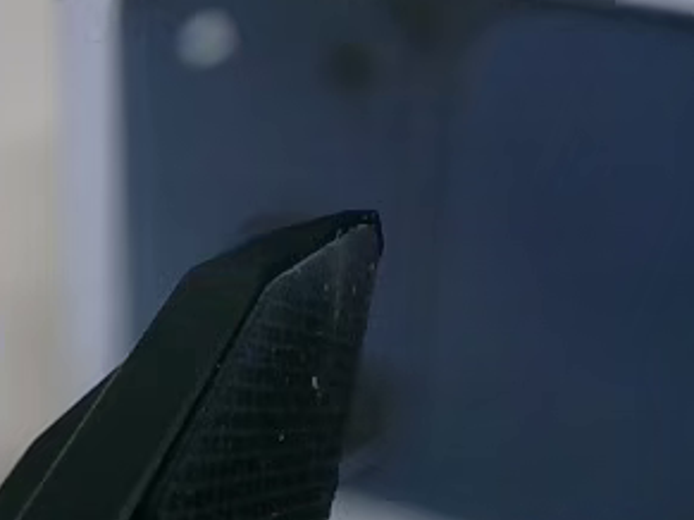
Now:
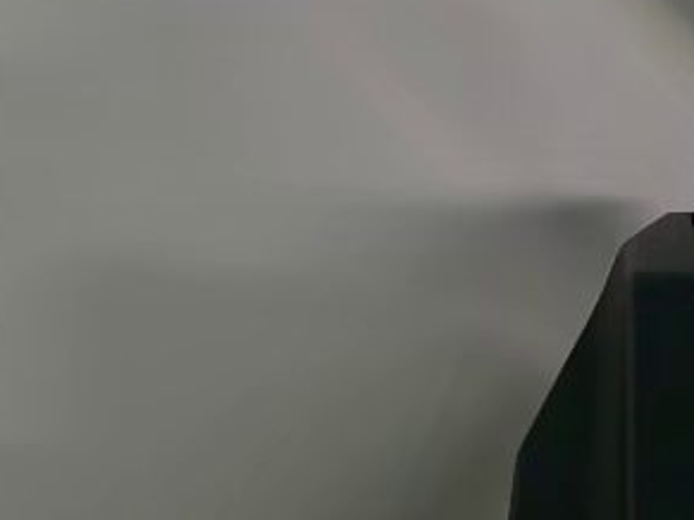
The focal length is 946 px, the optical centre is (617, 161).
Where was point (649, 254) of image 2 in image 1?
on the gripper
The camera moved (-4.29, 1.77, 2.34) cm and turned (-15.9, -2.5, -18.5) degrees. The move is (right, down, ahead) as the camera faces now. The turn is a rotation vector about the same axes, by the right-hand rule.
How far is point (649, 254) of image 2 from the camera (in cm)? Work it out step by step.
In image 1: it moves with the camera, so can't triangulate
Estimated depth: about 7.8 cm
